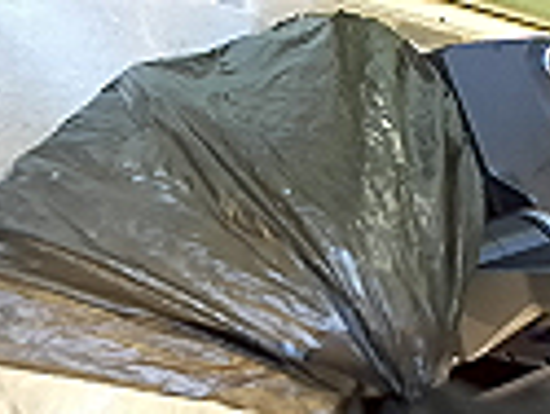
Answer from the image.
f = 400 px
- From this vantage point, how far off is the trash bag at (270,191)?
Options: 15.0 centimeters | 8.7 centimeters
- 15.0 centimeters
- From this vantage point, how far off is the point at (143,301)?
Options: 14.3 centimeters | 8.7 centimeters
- 14.3 centimeters
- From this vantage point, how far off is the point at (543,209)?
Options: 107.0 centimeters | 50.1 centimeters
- 50.1 centimeters
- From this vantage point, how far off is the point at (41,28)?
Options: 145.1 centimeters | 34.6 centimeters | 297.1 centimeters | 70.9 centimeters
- 70.9 centimeters
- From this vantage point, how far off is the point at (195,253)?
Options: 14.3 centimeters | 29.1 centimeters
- 14.3 centimeters
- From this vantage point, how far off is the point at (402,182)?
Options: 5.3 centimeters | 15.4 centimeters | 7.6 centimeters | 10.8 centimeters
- 15.4 centimeters
